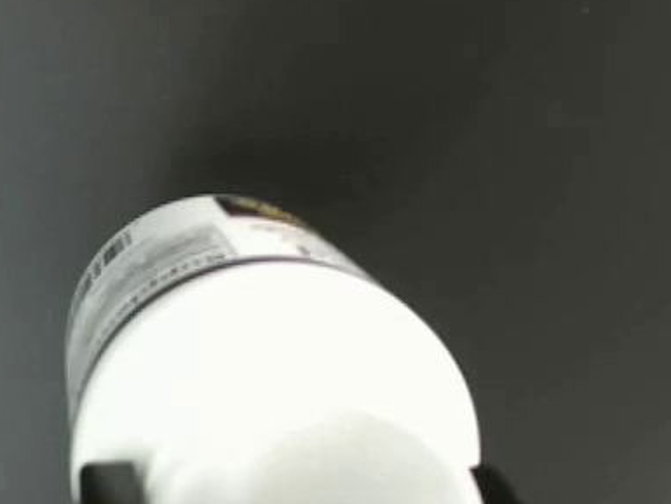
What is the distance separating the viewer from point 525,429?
35.6cm

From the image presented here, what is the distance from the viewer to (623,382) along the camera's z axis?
1.179 ft

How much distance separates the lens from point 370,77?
328 mm

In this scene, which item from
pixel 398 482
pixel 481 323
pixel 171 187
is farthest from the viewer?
pixel 481 323

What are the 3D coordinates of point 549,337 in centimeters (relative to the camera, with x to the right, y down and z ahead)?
(5.4, 2.3, 35.2)

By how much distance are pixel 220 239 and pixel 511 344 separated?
0.16 metres

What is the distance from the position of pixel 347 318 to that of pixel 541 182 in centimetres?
17.9

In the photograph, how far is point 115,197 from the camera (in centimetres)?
32.1

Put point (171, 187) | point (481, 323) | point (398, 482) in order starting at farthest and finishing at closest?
point (481, 323), point (171, 187), point (398, 482)

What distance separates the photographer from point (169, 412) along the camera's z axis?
0.16 meters

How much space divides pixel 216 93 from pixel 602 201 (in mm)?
102

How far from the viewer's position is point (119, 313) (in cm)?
18.8

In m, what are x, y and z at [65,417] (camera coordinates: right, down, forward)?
(-0.071, 0.043, 0.330)

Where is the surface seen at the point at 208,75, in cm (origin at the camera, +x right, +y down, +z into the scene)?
(-3.2, -4.3, 32.0)

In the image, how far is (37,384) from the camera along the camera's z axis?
0.33m

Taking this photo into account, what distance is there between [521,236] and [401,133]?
0.04 m

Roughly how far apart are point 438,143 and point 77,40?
0.09 m

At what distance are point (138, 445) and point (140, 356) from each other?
13 millimetres

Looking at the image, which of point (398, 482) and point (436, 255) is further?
point (436, 255)

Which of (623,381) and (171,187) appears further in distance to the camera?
(623,381)

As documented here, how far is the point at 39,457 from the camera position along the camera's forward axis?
0.33 m

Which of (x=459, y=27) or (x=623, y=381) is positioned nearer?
(x=459, y=27)

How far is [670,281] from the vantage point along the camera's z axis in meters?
0.35
